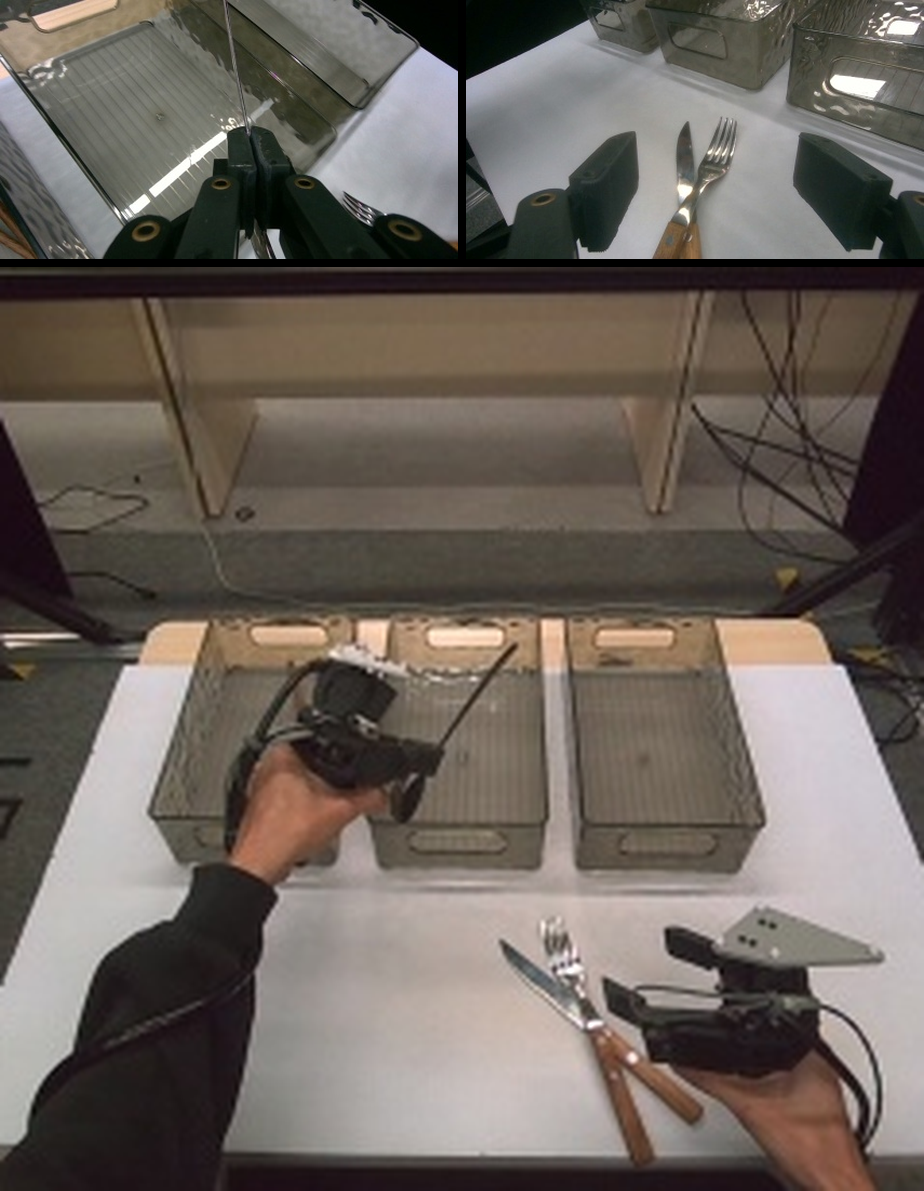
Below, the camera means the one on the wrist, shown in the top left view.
1. How far is the spot at pixel (272, 209) from me, looking through this camera (mm)? Leave out the unit.
79
2. From where this photo was taken, how far away is the spot at pixel (46, 207) (mm)? Leave out the unit.
164
3. Which one's further back, the spot at pixel (163, 177) or the spot at pixel (284, 209)?
spot at pixel (163, 177)
4. What's the range from the camera to the spot at pixel (268, 196) (mm)? Leave out the unit.
77
